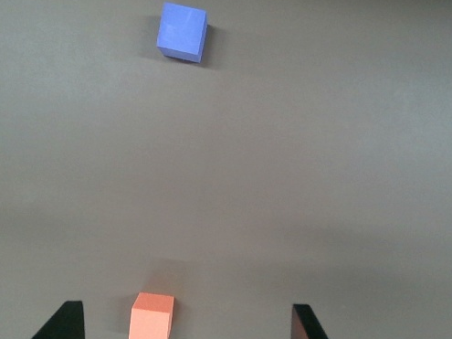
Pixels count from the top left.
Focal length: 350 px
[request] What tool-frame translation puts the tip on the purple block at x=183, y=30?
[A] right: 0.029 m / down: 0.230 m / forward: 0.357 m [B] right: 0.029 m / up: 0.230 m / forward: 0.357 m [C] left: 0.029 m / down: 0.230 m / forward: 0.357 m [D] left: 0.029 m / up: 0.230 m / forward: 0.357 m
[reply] [D]
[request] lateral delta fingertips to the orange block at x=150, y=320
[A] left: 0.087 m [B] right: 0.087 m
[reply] [A]
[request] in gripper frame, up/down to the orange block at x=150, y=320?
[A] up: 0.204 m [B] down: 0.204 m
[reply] [B]
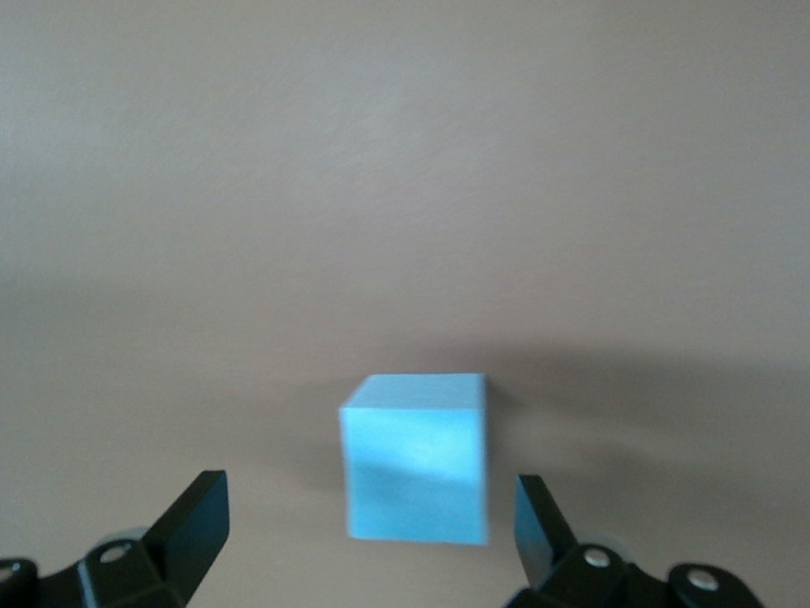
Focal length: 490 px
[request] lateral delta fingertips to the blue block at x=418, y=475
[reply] right: 0.015 m
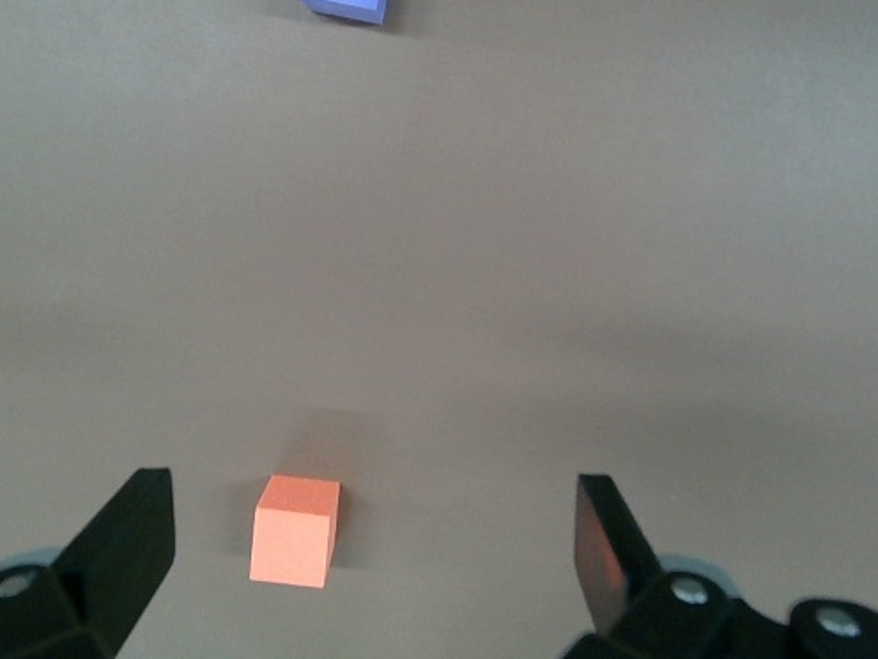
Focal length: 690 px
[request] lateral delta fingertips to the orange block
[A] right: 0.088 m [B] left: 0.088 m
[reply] [B]
